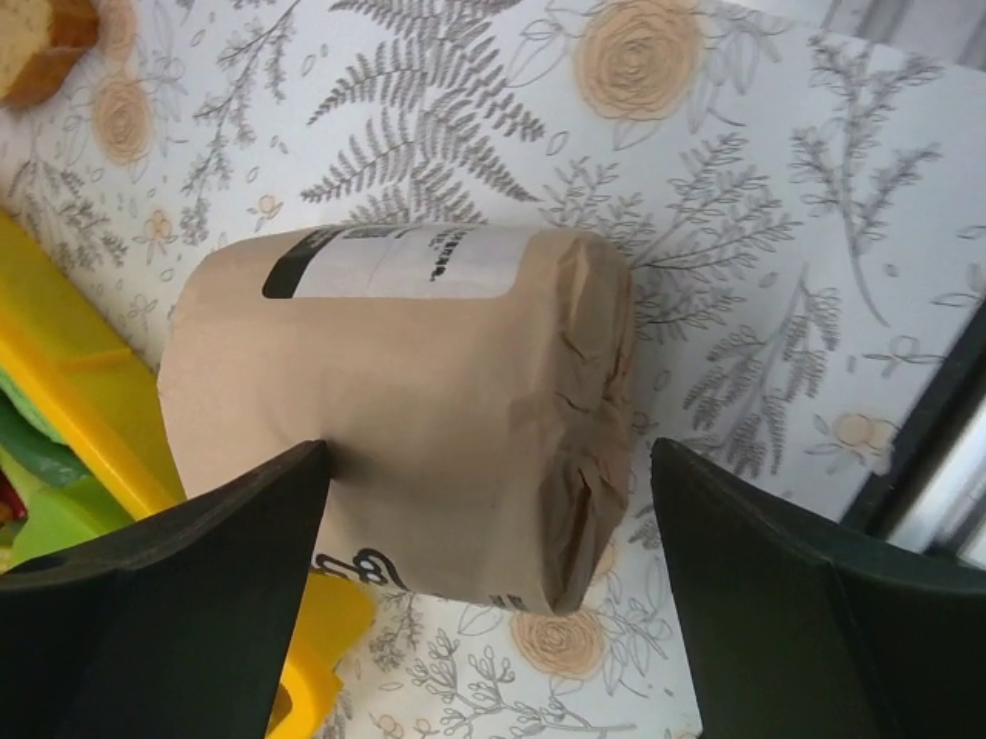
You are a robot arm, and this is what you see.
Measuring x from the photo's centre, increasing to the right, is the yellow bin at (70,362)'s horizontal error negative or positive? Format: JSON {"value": "negative"}
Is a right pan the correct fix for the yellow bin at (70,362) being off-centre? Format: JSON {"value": "no"}
